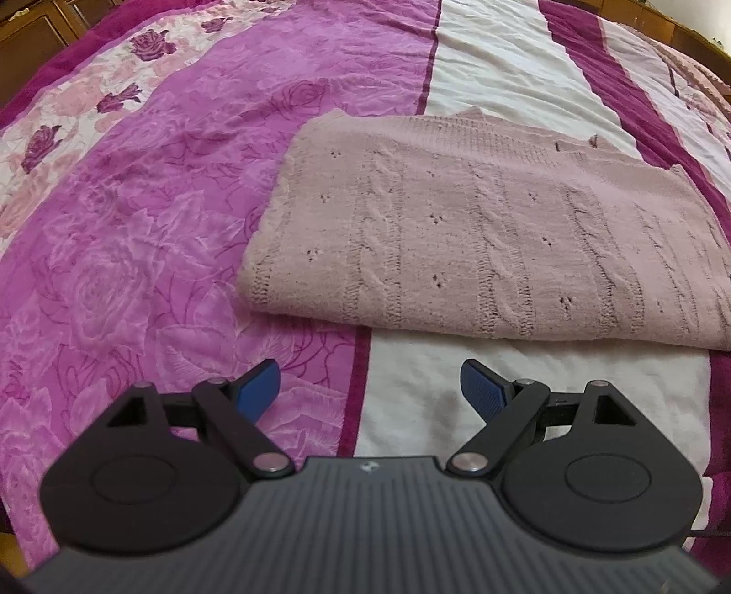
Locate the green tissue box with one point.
I can't spot any green tissue box.
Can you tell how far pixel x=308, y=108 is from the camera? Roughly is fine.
It's 34cm away.
